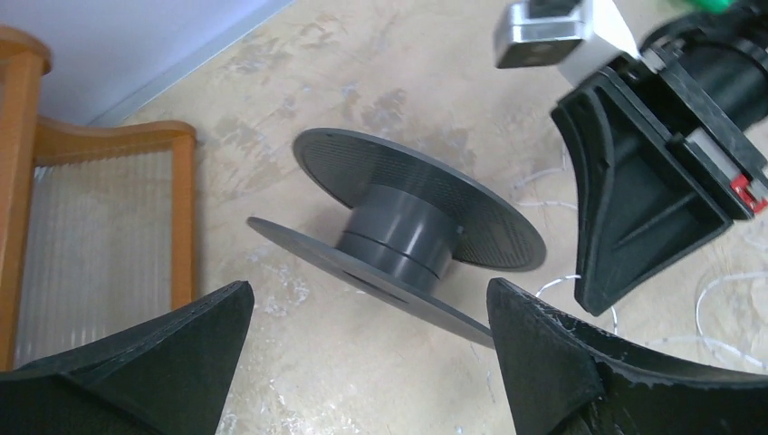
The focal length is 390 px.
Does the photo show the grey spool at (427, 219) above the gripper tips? yes
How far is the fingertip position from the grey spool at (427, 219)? ~12.2 cm
